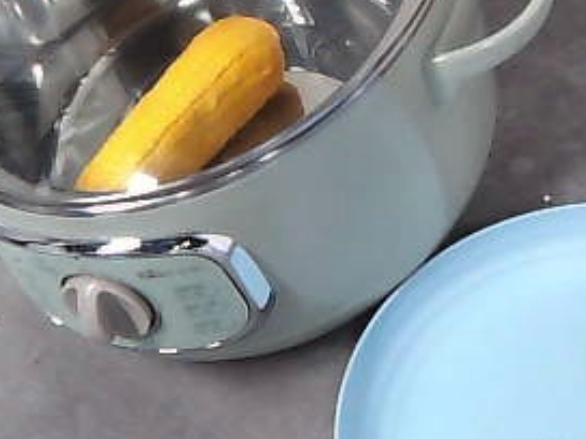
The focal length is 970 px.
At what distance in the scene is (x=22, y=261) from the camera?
0.398 meters

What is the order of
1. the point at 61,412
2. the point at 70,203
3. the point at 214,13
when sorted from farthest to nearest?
the point at 214,13 → the point at 61,412 → the point at 70,203

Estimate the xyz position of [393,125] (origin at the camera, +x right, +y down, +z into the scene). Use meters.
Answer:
(0.037, -0.034, 0.367)

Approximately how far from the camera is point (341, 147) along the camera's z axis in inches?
14.00

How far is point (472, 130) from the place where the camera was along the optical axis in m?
0.413

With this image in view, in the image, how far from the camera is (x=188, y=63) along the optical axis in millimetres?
450

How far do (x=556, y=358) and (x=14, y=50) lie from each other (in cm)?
28.8

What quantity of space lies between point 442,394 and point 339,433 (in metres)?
0.049

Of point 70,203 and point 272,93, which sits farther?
point 272,93

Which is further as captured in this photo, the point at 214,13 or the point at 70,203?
the point at 214,13

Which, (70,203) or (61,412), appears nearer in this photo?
(70,203)

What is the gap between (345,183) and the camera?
1.209ft

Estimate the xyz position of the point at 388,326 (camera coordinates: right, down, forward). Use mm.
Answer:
(41, 46, 421)

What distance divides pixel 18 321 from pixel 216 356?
0.468ft

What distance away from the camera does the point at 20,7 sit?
1.552ft

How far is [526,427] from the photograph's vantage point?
0.396 m

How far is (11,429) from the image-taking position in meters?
0.467

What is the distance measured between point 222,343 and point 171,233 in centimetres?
6.5

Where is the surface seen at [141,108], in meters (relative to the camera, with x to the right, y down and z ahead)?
(-0.070, -0.051, 0.447)

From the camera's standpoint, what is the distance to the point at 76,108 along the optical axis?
0.501m

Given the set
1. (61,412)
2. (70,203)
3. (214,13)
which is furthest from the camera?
(214,13)

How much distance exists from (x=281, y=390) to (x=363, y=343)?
0.051 meters

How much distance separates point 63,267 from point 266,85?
13.8 cm
